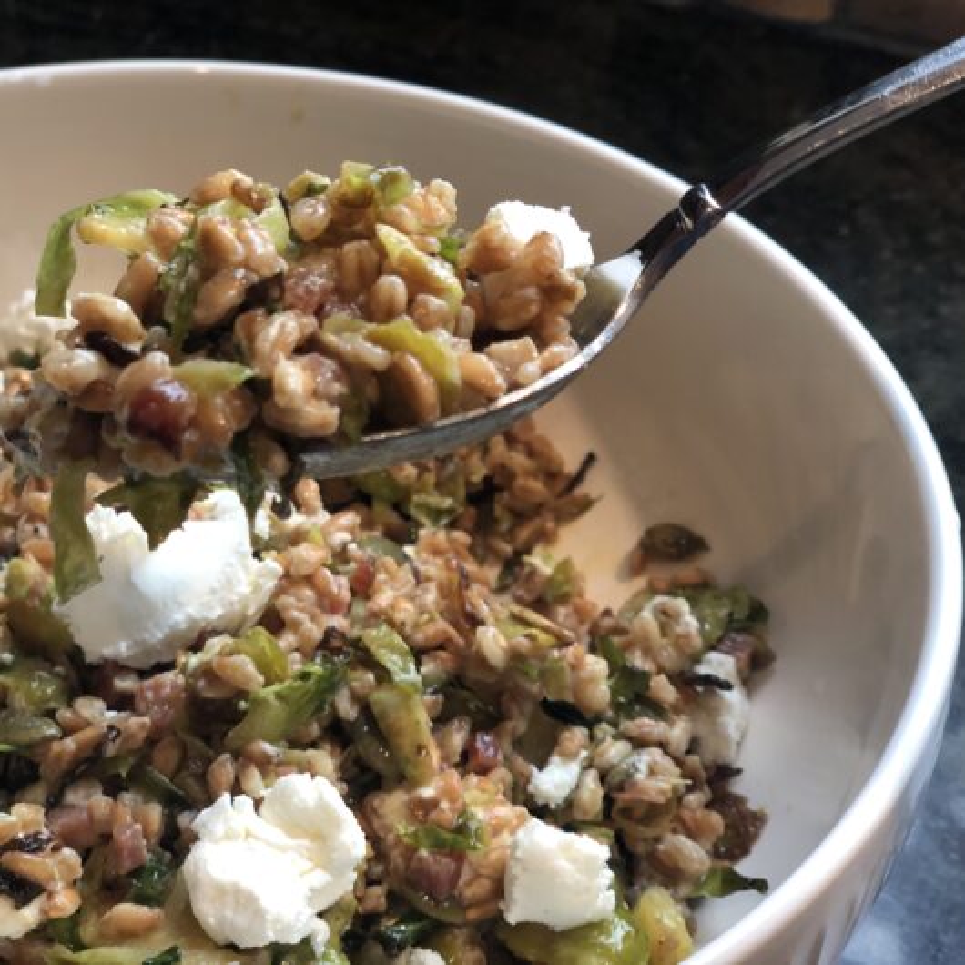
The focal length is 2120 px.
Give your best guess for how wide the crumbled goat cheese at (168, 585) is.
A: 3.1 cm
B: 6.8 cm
A
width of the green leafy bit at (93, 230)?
1.1 cm
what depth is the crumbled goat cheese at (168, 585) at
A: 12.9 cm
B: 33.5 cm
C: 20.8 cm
B
